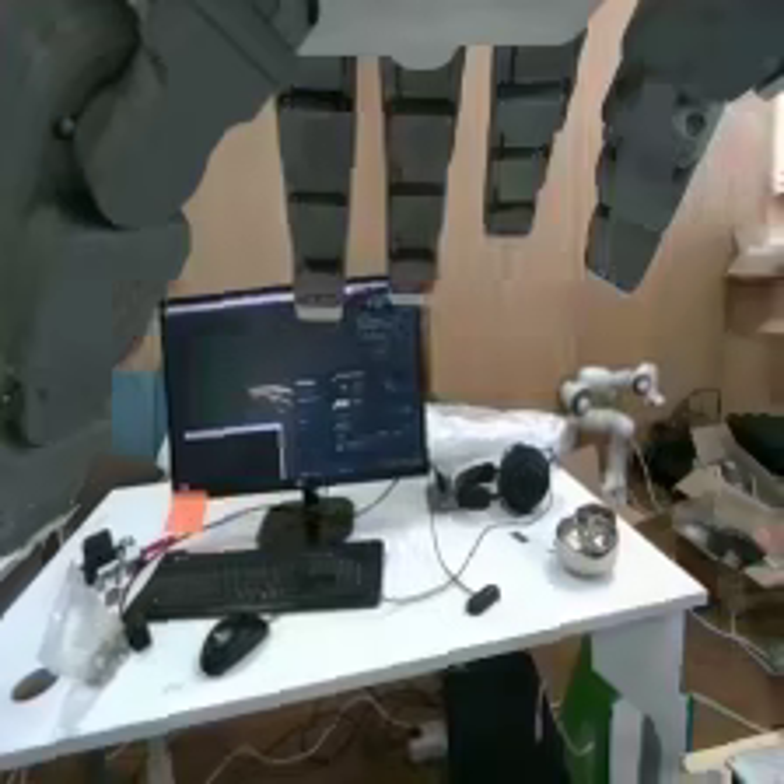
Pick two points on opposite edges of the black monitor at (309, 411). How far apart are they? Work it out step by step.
True span ≈ 53.1 cm
Edges: (168, 421), (423, 404)
Span in pixels = √((423 - 168)² + (421 - 404)²) = 256 px
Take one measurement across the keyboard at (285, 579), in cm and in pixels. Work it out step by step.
True span ≈ 44.0 cm
Edges: (140, 589), (381, 574)
Span in pixels = √((381 - 140)² + (589 - 574)²) = 241 px
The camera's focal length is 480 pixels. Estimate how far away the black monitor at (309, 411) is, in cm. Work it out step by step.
Depth = focal length · true span / span in pixels = 480 · 53.1 / 256 = 99.6 cm
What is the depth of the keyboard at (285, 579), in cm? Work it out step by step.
Depth = focal length · true span / span in pixels = 480 · 44.0 / 241 = 87.6 cm
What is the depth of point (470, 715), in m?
0.950
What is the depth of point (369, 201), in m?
2.633
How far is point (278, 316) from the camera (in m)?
0.997
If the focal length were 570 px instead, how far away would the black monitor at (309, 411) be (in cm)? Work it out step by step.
Depth = focal length · true span / span in pixels = 570 · 53.1 / 256 = 118.2 cm
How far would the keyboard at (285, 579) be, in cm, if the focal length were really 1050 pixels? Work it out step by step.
Depth = focal length · true span / span in pixels = 1050 · 44.0 / 241 = 191.7 cm
